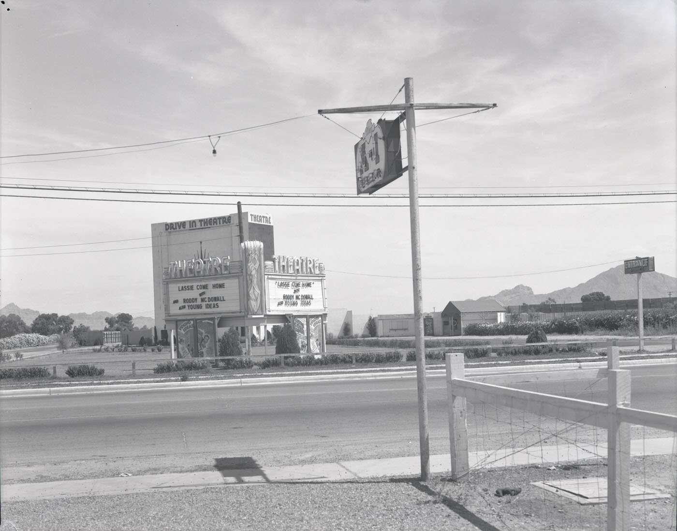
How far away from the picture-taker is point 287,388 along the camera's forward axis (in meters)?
18.8

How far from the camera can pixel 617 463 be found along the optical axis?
452cm

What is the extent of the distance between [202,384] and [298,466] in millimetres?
13530

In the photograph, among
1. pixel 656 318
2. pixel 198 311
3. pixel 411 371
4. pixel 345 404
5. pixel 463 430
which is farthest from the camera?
pixel 656 318

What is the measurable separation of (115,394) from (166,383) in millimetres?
2168

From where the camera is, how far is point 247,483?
742 centimetres

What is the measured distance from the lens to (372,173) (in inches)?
313

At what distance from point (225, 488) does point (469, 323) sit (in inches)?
2466

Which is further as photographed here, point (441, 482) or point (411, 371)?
point (411, 371)

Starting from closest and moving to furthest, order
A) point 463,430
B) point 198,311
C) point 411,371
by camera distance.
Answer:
point 463,430
point 411,371
point 198,311

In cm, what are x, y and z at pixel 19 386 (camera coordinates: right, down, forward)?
(-1121, 424, 2205)

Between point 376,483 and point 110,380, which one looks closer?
point 376,483

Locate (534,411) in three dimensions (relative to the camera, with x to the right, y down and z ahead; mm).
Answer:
(1711, 1277, 5492)

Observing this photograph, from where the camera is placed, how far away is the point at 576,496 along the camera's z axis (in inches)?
250

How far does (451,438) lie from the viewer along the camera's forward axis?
698 centimetres

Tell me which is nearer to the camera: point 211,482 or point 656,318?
point 211,482

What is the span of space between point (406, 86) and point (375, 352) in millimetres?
22517

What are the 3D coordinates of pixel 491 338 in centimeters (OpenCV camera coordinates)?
(1241, 594, 5109)

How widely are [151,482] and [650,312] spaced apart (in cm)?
4781

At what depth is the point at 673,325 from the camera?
139 feet

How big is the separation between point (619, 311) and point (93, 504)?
56682 mm

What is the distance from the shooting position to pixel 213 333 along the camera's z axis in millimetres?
30422

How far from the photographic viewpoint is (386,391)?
16547mm
